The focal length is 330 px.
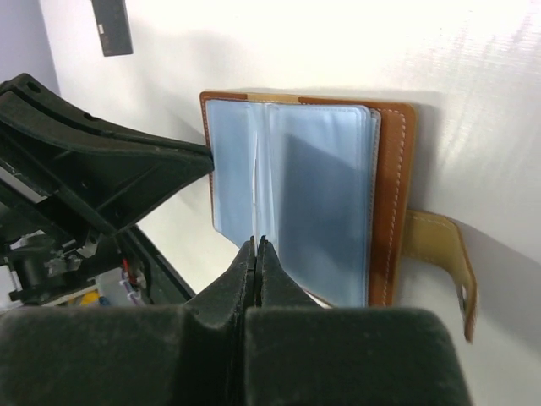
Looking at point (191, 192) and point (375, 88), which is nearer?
point (375, 88)

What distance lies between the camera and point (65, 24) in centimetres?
43.7

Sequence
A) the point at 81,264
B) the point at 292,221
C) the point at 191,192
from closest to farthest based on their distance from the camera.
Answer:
the point at 292,221
the point at 191,192
the point at 81,264

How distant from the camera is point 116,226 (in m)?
0.218

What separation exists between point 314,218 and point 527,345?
0.094 m

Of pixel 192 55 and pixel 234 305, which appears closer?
pixel 234 305

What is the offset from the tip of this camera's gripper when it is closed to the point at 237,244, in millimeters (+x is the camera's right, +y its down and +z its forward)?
(-19, 8, 83)

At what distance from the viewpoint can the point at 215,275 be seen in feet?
0.985

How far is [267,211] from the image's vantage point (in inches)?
7.57

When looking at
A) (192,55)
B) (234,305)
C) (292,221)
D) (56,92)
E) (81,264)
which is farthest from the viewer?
(56,92)

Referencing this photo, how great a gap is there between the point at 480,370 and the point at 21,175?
23.5cm

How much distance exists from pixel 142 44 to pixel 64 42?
0.904 feet

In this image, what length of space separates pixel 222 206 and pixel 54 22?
1.494 feet

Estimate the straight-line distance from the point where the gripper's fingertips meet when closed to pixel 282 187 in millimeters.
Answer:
41

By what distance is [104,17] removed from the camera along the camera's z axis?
0.324m

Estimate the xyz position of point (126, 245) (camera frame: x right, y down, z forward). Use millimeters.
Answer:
(-219, 61, 495)

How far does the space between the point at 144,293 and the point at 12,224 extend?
1.076ft

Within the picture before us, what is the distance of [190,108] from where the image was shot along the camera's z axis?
24.8 centimetres

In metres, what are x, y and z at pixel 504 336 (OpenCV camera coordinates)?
(0.085, 0.048, 0.121)

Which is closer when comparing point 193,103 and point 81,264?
point 193,103

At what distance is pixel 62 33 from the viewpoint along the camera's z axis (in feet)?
1.506

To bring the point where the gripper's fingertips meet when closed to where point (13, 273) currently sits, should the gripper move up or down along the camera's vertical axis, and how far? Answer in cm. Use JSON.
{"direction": "down", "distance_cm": 6.6}

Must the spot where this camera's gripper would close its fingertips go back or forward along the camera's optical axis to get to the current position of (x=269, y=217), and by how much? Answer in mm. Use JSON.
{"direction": "forward", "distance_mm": 43}

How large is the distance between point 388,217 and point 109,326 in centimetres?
12.0

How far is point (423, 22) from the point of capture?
111mm

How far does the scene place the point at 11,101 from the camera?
0.174 metres

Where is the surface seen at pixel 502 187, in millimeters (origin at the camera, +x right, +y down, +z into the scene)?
(75, -6, 107)
